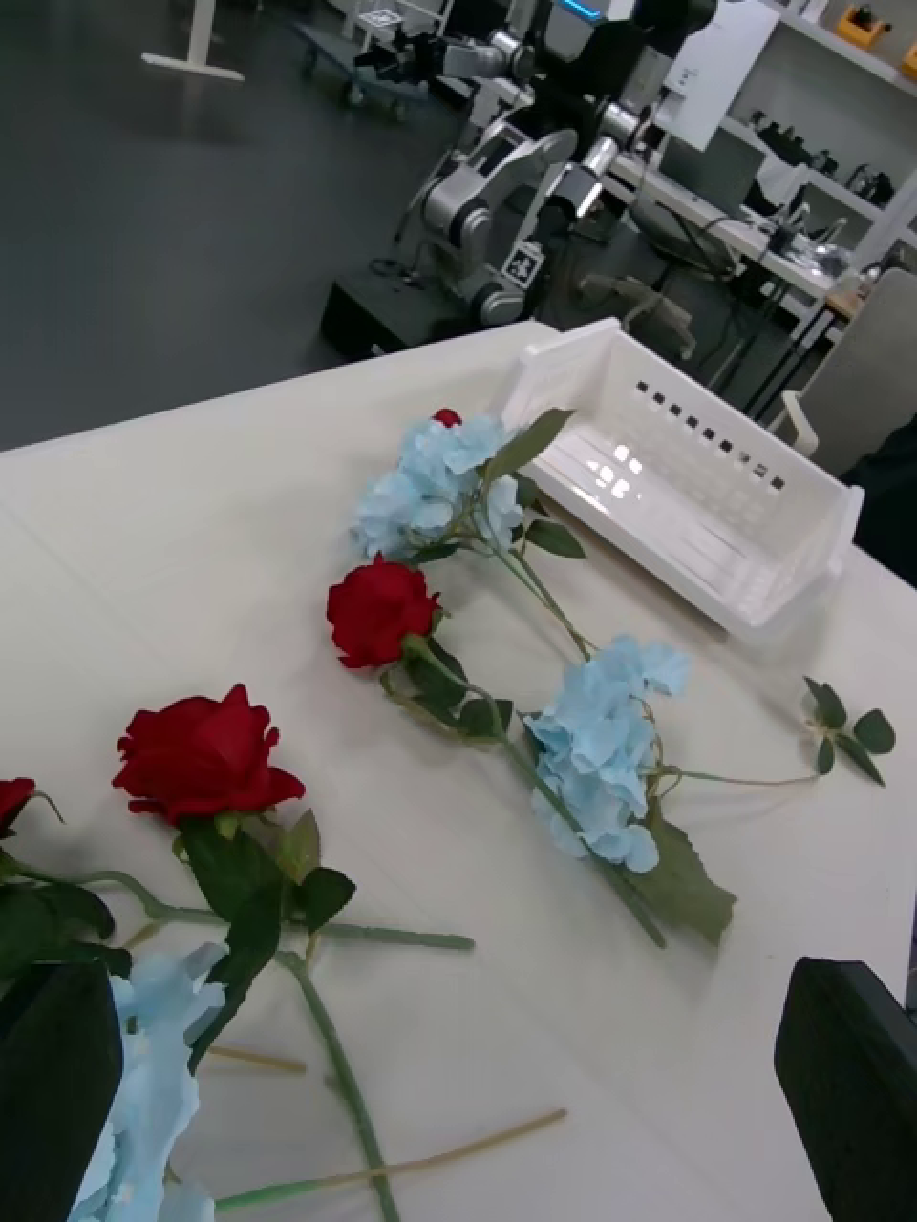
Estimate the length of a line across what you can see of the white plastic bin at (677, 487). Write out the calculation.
True span ≈ 36.1 cm
Opposite edges: (522, 365), (828, 590)
Apparent span = √((828 − 522)² + (590 − 365)²) = 380 px
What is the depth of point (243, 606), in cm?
52.3
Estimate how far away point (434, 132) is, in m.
4.962
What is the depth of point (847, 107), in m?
4.585
